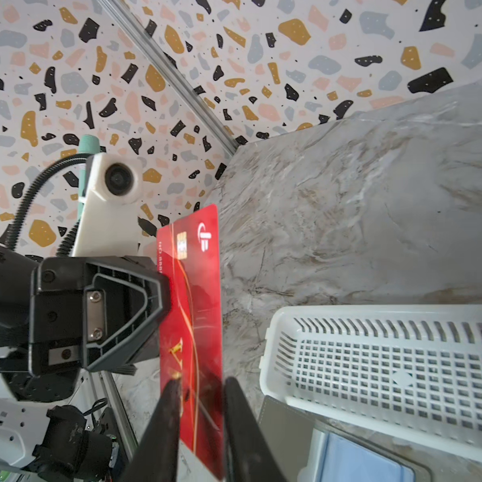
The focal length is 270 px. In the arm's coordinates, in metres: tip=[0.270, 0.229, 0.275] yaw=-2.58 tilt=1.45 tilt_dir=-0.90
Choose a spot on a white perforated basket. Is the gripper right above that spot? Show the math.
White perforated basket: pixel (388, 368)
Where the gripper would land: (204, 394)
Error right in the picture ≈ 0.031 m
Error up in the picture ≈ 0.106 m
Picture right, in the arm's axes = (cos(yaw), sin(yaw)) = (cos(-2.58), sin(-2.58)) = (-0.846, -0.533)
Picture up, in the arm's axes = (-sin(yaw), cos(yaw)) = (0.533, -0.846)
Move = error right * picture right + error up * picture up = 0.031 * (-0.846, -0.533) + 0.106 * (0.533, -0.846) = (0.030, -0.106) m
New position = tip + move = (0.270, 0.229) + (0.030, -0.106) = (0.300, 0.123) m
Distance to move = sqrt(0.030^2 + (-0.106)^2) = 0.110 m
Lined up (within 0.02 m)? 0.110 >= 0.02, so no
